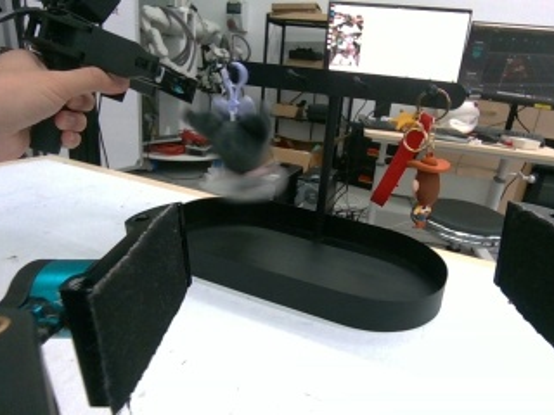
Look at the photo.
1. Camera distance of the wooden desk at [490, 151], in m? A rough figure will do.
approximately 1.31 m
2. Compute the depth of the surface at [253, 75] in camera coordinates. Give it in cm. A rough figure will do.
approximately 41 cm
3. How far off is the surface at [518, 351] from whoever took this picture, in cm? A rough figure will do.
approximately 28 cm
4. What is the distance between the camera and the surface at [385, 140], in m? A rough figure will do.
approximately 1.41 m
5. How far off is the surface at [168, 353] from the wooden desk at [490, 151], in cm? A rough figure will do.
approximately 139 cm
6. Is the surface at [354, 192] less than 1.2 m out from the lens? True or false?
false
